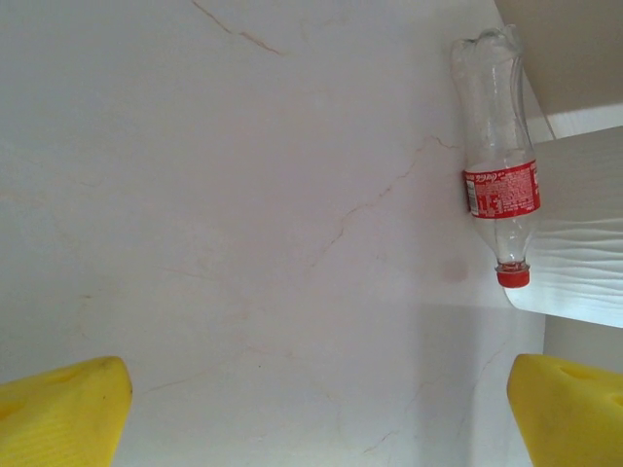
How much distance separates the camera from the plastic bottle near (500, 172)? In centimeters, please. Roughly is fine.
Approximately 33 cm.
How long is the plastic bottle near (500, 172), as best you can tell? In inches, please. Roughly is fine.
Estimated 9 in.
